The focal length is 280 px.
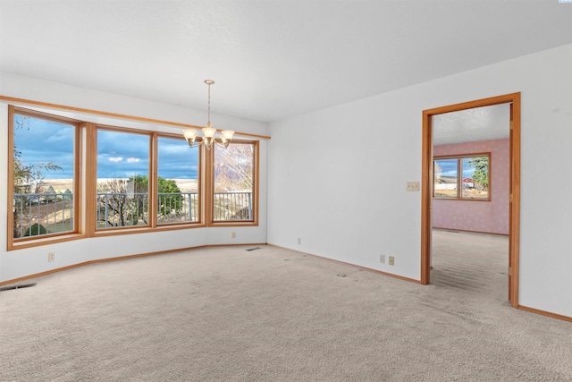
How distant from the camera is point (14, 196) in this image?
3.75 meters

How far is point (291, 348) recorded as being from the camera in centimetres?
211

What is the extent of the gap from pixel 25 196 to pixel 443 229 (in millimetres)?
9517

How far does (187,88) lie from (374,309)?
3.62m

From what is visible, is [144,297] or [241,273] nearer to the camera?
[144,297]

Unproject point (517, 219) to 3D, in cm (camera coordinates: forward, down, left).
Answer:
(290, 29, -237)

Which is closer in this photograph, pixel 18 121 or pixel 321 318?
pixel 321 318

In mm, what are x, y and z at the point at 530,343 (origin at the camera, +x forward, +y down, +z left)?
(2195, 1182, -1891)

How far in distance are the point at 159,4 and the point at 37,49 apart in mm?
1712

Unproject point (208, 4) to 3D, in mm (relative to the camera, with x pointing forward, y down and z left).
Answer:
(2080, -1369, 567)

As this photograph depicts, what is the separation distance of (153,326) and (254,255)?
104 inches

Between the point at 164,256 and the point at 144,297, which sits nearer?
the point at 144,297

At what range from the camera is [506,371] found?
73.2 inches

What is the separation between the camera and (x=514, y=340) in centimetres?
224

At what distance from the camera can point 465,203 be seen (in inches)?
322

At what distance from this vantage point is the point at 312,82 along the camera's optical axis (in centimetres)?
367

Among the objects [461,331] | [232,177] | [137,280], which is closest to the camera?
[461,331]

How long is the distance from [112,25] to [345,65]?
7.37 feet

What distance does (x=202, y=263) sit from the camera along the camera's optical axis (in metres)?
4.43

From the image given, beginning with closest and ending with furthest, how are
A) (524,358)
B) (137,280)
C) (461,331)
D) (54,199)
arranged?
(524,358) < (461,331) < (137,280) < (54,199)

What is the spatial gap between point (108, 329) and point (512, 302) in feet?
12.6

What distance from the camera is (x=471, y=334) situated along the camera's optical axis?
7.66 feet

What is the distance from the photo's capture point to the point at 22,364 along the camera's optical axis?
6.20 ft
